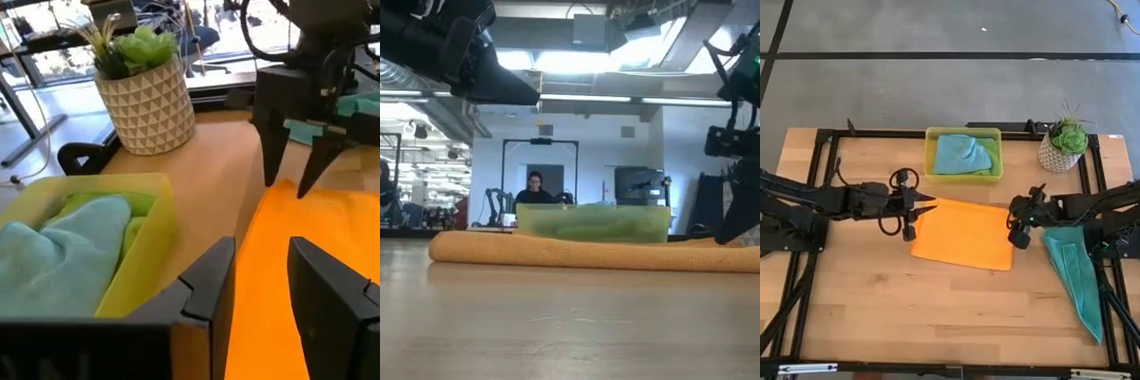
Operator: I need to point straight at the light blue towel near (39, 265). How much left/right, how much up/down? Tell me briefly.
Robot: About 180 millimetres to the left and 106 millimetres down.
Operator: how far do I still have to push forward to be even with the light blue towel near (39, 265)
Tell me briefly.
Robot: Around 163 millimetres forward.
